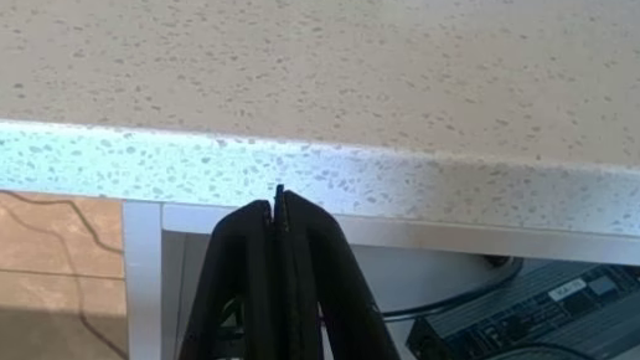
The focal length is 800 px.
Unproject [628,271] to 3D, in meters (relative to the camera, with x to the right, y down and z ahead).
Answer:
(0.257, 0.079, 0.719)

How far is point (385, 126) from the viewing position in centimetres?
34.2

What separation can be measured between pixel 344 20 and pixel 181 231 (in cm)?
12.6

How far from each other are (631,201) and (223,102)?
6.98 inches

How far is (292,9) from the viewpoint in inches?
15.39

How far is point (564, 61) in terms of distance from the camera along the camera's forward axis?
0.395 metres

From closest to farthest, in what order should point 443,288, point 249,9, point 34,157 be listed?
point 34,157, point 249,9, point 443,288

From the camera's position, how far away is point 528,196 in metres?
0.354

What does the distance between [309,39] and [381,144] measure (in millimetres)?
72

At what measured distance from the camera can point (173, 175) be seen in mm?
330

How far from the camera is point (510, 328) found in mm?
647

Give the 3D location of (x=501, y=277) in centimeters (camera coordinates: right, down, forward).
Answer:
(14.4, 8.0, 67.4)

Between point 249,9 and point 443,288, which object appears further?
point 443,288

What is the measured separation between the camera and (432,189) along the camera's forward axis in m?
0.347

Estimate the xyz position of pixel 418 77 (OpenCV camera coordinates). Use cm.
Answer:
(4.1, -4.4, 36.9)

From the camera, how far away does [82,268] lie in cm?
112.6

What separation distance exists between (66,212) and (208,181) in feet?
2.997

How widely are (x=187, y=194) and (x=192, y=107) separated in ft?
0.119

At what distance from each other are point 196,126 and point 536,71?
16.0 cm

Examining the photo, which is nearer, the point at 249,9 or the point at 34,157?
the point at 34,157

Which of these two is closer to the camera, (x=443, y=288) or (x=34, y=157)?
(x=34, y=157)

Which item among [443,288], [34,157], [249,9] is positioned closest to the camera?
[34,157]

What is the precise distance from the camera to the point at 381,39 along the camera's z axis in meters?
0.385
